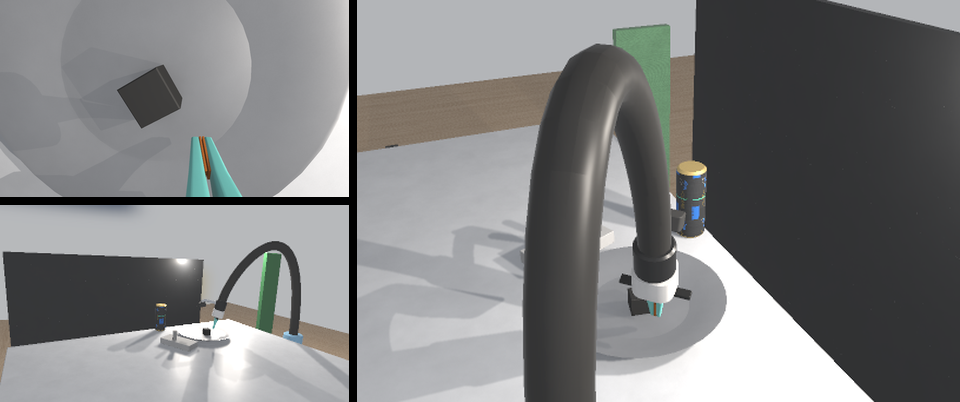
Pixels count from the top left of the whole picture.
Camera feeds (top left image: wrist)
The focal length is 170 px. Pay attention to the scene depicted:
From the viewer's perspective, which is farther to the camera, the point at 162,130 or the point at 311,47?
the point at 162,130

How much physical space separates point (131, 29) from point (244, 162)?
13.7 centimetres

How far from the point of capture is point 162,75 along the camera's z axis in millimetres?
105

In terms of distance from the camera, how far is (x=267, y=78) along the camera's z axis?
0.124 m

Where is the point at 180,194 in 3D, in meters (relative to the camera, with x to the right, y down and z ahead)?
(0.005, 0.085, 0.148)

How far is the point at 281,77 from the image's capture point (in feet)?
0.396

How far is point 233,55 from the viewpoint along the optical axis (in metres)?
0.125

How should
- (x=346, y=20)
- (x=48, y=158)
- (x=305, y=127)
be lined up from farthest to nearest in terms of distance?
1. (x=48, y=158)
2. (x=305, y=127)
3. (x=346, y=20)

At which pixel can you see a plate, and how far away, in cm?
[217, 67], 12.8 cm

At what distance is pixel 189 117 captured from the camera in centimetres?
14.0

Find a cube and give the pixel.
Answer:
(151, 96)

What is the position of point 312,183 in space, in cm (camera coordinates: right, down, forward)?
(12.2, 7.6, 15.0)

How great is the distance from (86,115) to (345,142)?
21.8 cm

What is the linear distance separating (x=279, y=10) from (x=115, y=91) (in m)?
0.131

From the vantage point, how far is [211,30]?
12.2 centimetres

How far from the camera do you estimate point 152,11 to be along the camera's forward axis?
123 mm

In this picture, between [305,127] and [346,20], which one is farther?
[305,127]

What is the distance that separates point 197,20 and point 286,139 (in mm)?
110

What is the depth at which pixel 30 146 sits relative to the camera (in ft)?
0.470
